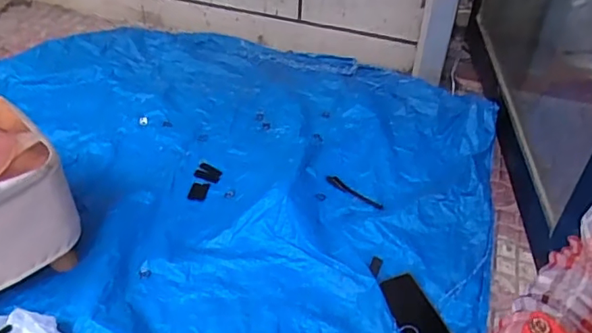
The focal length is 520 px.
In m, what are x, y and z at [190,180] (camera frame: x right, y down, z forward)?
(-0.230, 0.030, 1.149)

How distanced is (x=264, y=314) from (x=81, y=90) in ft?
2.54

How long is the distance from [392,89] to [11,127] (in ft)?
2.97

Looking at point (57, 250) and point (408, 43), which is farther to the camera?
point (408, 43)

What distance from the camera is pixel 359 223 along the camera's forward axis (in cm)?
105.4

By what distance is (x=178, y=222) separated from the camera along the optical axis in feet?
3.50

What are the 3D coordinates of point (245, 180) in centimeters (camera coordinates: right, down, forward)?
(-11.0, 3.0, 114.5)

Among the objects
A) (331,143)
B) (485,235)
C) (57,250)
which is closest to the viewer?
(57,250)

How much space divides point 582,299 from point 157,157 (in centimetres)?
100.8

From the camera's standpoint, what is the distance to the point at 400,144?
1251 millimetres

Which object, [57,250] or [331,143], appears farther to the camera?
[331,143]

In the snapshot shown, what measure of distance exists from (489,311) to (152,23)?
1.31 metres

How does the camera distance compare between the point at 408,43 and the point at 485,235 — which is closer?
the point at 485,235

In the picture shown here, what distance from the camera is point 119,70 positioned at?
1.38m

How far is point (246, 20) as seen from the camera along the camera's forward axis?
1531mm

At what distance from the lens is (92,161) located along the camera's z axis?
1167mm

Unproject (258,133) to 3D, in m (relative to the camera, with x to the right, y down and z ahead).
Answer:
(-0.091, -0.082, 1.283)

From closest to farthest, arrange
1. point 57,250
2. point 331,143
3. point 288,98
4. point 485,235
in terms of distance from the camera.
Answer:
point 57,250 → point 485,235 → point 331,143 → point 288,98

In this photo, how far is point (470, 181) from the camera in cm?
110.9

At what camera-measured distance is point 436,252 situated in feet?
3.29

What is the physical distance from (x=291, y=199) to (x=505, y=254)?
43.3cm

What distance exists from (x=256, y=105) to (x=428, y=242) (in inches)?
22.98

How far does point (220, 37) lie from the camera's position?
1499 mm
